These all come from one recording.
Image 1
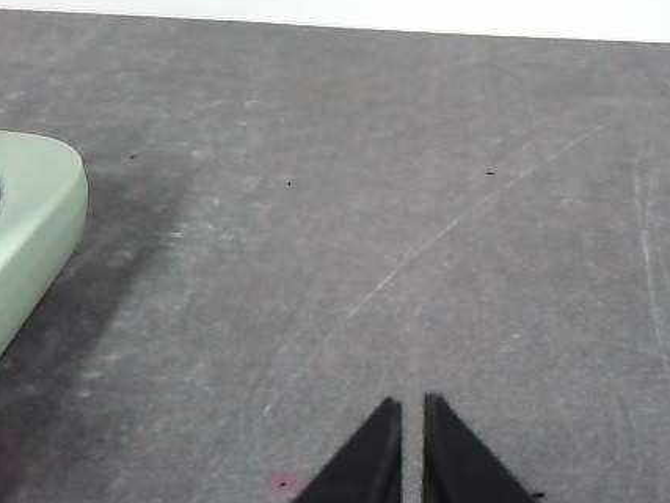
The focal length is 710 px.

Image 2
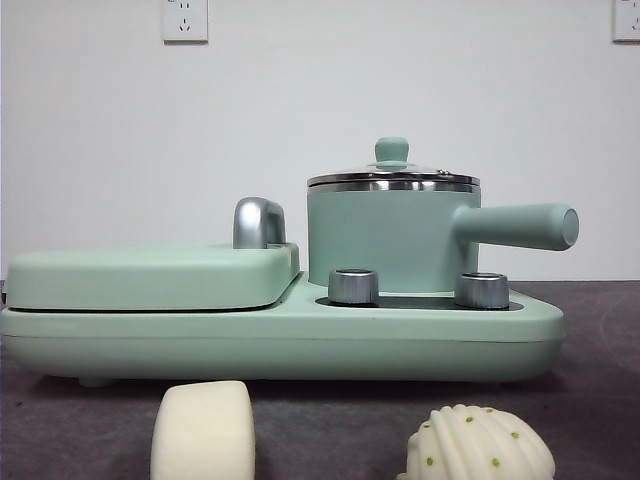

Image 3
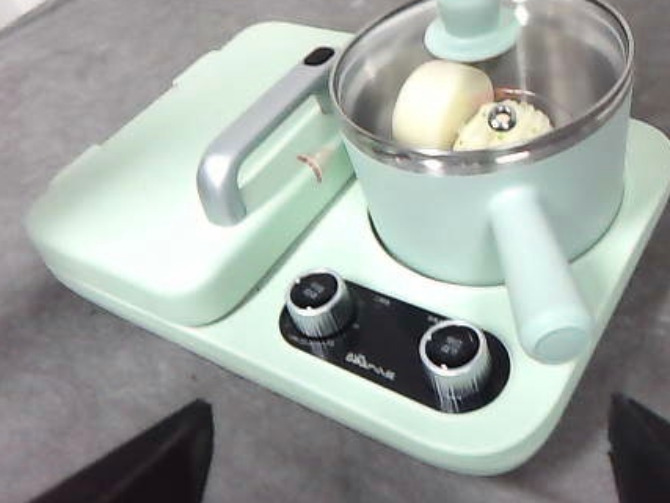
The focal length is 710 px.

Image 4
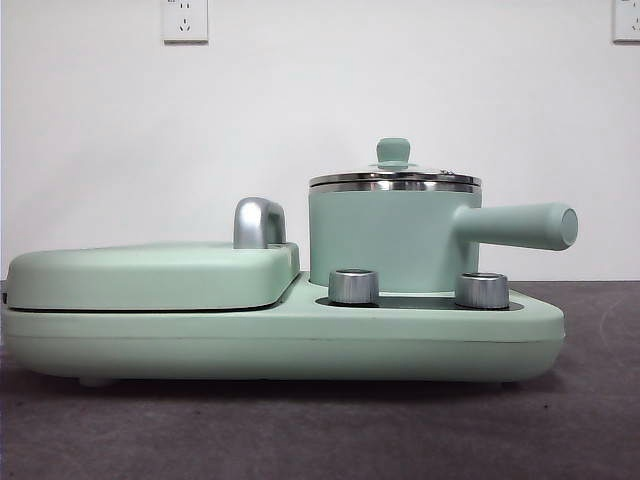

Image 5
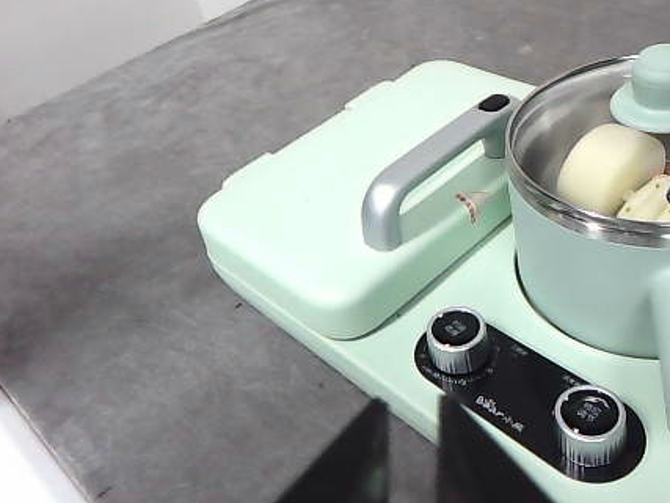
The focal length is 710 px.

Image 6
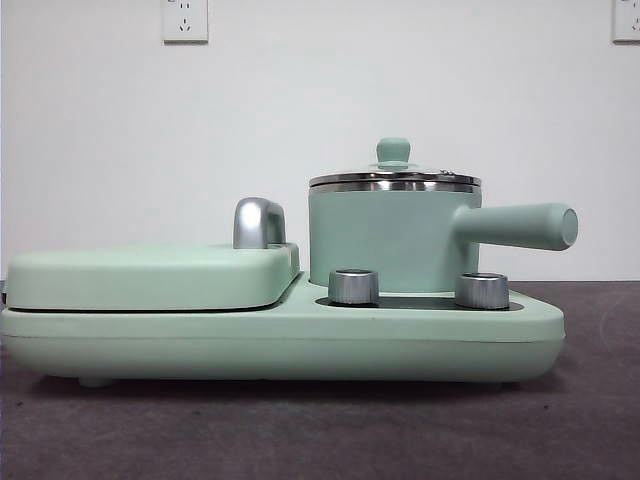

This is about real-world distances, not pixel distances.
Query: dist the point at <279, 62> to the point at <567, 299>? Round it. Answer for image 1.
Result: ~36 cm
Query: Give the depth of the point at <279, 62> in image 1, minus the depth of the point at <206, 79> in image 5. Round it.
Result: -24 cm
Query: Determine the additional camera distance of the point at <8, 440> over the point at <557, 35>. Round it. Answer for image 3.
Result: ~8 cm
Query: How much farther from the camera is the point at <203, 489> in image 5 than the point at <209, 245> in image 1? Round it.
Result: 6 cm
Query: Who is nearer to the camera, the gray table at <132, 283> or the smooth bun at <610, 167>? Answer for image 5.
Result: the smooth bun
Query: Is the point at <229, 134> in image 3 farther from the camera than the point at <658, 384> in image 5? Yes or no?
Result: yes
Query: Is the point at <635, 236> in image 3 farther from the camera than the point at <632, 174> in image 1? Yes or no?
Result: no
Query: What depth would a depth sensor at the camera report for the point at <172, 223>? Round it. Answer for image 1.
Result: ~39 cm
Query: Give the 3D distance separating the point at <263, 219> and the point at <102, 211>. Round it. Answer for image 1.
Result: ~9 cm
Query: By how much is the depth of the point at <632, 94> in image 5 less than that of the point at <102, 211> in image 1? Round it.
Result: 6 cm
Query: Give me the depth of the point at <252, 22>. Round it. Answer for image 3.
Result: ~77 cm
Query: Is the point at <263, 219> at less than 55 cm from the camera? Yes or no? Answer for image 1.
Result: yes
